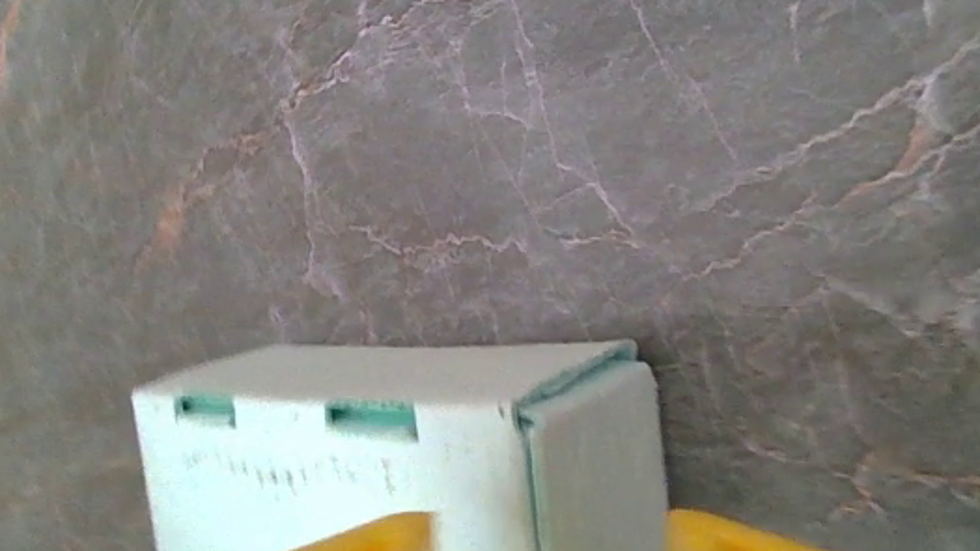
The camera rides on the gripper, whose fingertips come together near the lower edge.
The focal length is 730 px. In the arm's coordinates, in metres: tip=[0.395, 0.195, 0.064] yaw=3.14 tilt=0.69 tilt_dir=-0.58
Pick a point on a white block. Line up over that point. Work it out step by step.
White block: at (277, 449)
Where the gripper would land: (596, 514)
Gap right in the image ≈ -0.059 m
Gap up in the image ≈ 0.001 m
Image right, in the arm's axes = (cos(yaw), sin(yaw)) = (cos(3.14), sin(3.14)) = (-1.000, 0.002)
Image up, in the arm's axes = (-sin(yaw), cos(yaw)) = (-0.002, -1.000)
Move = gap right * image right + gap up * image up = -0.059 * (-1.000, 0.002) + 0.001 * (-0.002, -1.000) = (0.059, -0.001) m
Target = tip + move = (0.395, 0.195) + (0.059, -0.001) = (0.454, 0.194) m
Distance to move = sqrt(0.059^2 + (-0.001)^2) = 0.059 m
Already lined up (within 0.02 m)? 0.059 >= 0.02, so no
